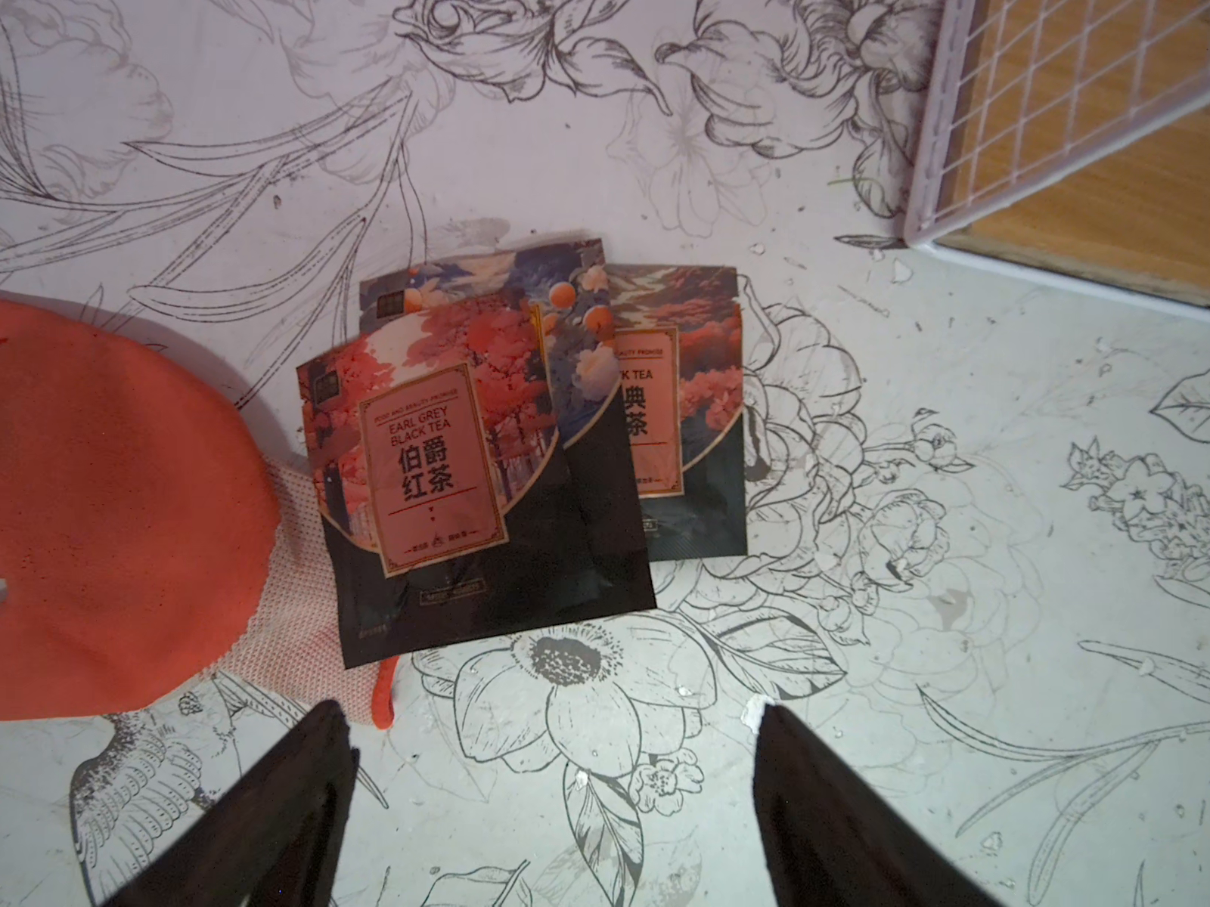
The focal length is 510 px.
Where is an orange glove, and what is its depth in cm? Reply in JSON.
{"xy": [52, 464], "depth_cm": 15.0}
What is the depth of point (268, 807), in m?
0.070
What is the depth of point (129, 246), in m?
0.164
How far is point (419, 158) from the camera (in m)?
0.165
